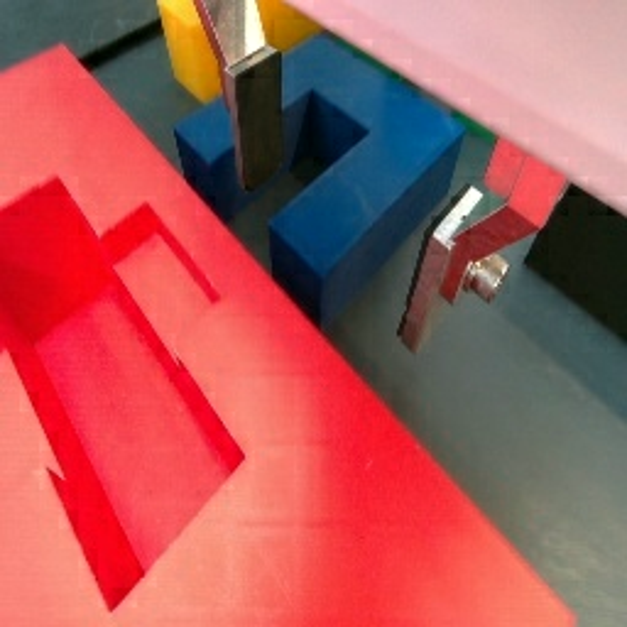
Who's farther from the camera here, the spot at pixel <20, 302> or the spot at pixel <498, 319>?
spot at pixel <498, 319>
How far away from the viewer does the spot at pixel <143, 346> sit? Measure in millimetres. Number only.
152
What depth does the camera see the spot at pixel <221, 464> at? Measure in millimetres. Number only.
130
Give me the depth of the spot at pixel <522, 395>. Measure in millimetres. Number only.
152
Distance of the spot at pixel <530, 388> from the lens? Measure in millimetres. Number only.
153
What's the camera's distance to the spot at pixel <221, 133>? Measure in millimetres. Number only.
179
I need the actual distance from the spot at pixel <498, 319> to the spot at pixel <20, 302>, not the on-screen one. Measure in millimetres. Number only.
193
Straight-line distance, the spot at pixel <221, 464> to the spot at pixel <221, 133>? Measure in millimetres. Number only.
114
